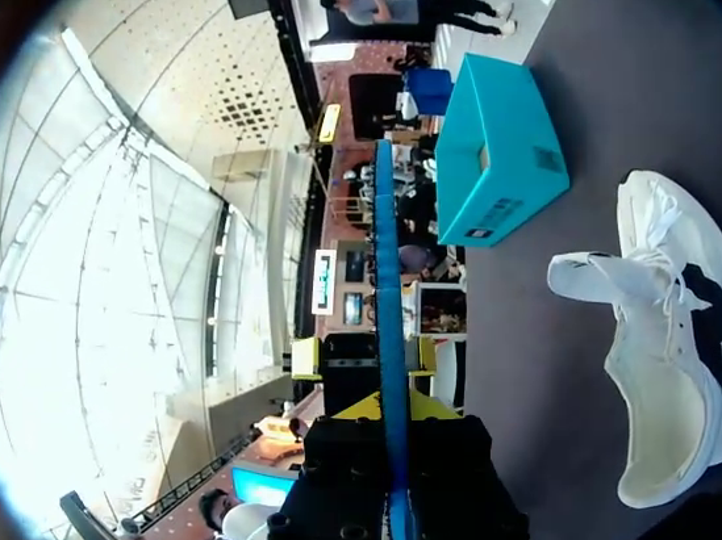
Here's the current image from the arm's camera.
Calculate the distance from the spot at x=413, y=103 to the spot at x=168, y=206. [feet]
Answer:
About 15.6 ft apart.
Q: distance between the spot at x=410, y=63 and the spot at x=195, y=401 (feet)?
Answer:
27.7 ft
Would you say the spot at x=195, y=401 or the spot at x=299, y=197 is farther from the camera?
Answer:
The spot at x=299, y=197 is further.
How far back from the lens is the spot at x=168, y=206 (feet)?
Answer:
The depth is 14.6 ft.
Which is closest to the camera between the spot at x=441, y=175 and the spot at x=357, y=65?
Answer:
Looks like the spot at x=441, y=175.
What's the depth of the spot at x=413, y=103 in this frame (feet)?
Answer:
About 8.9 ft.
